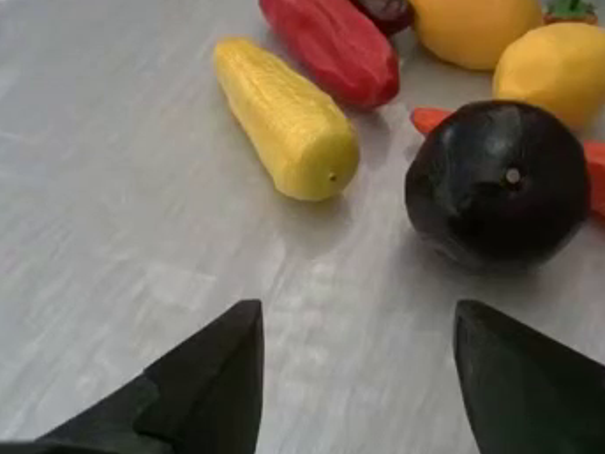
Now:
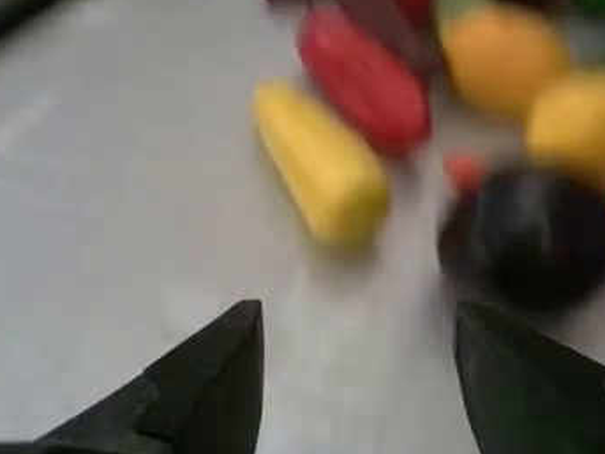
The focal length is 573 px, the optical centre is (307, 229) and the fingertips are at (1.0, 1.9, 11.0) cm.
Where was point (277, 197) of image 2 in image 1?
[242, 156]
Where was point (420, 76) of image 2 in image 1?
[386, 30]
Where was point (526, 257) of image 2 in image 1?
[495, 205]
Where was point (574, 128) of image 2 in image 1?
[542, 77]
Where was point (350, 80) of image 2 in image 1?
[314, 34]
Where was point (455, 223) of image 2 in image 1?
[424, 174]
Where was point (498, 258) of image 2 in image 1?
[466, 209]
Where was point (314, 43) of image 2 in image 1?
out of view
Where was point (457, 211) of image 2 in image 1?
[425, 162]
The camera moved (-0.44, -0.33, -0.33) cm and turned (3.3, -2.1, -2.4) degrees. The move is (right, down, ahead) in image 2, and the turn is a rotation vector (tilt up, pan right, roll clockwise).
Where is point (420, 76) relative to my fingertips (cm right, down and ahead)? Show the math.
Match in image 1: (386, 30)
Lens distortion: small
With the camera's turn undone = (386, 30) rotated by (-3.3, 2.1, 2.4) degrees = (413, 69)
Disparity in x = 413 - 420 = -7 px, too small to triangulate
Estimated depth ≈ 33.1 cm
Right of the camera = (x - centre x) · depth / focal length = (420 - 307) · 33.1 / 573 = 6.5 cm
Down from the camera = (y - centre y) · depth / focal length = (76 - 229) · 33.1 / 573 = -8.8 cm
From the fingertips = (right, down, depth) - fingertips = (6.5, -8.8, 33.1) - (1.0, 1.9, 11.0) = (5.5, -10.7, 22.1) cm
Is that point where the fingertips would close? no
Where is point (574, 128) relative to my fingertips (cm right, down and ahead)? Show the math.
Match in image 1: (542, 77)
Lens distortion: small
With the camera's turn undone = (542, 77) rotated by (-3.3, 2.1, 2.4) degrees = (569, 120)
Disparity in y = 120 - 128 = -8 px, too small to triangulate
Estimated depth ≈ 27.9 cm
Right of the camera = (x - centre x) · depth / focal length = (574 - 307) · 27.9 / 573 = 13.0 cm
Down from the camera = (y - centre y) · depth / focal length = (128 - 229) · 27.9 / 573 = -4.9 cm
From the fingertips = (right, down, depth) - fingertips = (13.0, -4.9, 27.9) - (1.0, 1.9, 11.0) = (12.0, -6.8, 16.9) cm
Is that point where the fingertips would close? no
